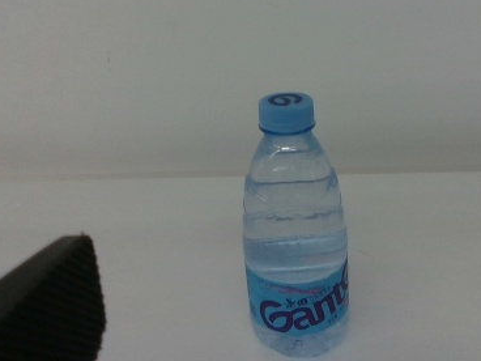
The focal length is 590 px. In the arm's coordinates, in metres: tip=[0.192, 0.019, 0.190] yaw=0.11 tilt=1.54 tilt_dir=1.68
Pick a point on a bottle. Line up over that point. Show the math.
Bottle: pixel (294, 228)
Spot straight below the gripper: below the image
Gap right in the image ≈ -0.005 m
Gap up in the image ≈ 0.191 m
Image right, in the arm's axes = (cos(yaw), sin(yaw)) = (cos(0.11), sin(0.11)) = (0.994, 0.110)
Image up, in the arm's axes = (-sin(yaw), cos(yaw)) = (-0.110, 0.994)
Move = gap right × image right + gap up × image up = -0.005 × (0.994, 0.110) + 0.191 × (-0.110, 0.994) = (-0.026, 0.189) m
Goal = tip + move = (0.192, 0.019) + (-0.026, 0.189) = (0.166, 0.208) m
Length of the move = √((-0.026)² + 0.189²) = 0.191 m
Lined up already (within 0.02 m)? 0.191 ≥ 0.02, so no
